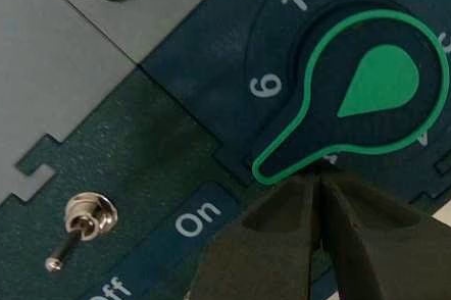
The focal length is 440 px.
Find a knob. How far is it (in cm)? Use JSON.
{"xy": [377, 85], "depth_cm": 12.6}
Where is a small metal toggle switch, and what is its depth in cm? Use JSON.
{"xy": [84, 226], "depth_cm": 14.6}
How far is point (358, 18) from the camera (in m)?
0.119
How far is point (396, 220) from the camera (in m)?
0.091
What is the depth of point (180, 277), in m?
0.162
